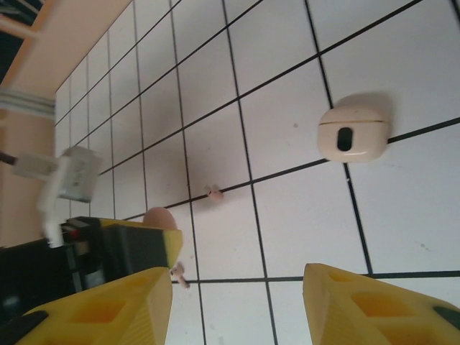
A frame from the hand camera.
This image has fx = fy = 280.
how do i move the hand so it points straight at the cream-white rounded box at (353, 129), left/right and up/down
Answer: 9.2 cm to the right, 0.8 cm up
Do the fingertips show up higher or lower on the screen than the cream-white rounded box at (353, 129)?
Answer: lower
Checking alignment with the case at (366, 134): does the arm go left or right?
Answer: right
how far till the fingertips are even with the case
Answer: 13.4 cm
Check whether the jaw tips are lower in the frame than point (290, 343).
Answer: no
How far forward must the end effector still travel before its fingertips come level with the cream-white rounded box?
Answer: 14.1 cm
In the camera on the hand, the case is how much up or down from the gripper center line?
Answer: 0.6 cm up
